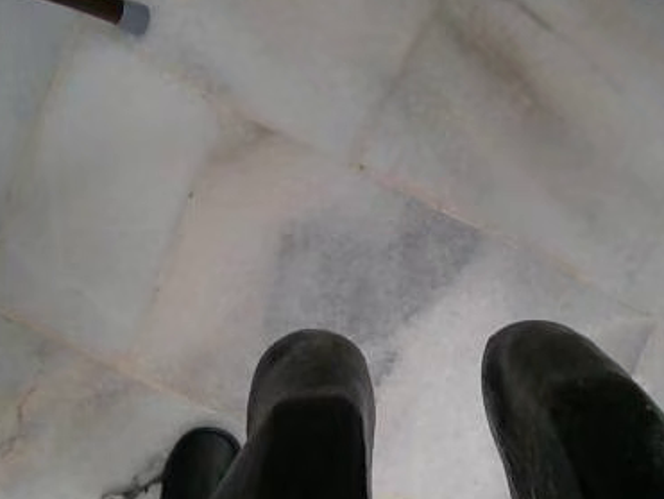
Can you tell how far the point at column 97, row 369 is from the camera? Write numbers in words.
Sixty-three centimetres
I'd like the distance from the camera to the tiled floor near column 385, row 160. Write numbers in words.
Sixty-six centimetres
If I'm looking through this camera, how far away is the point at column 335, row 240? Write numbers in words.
Sixty-five centimetres
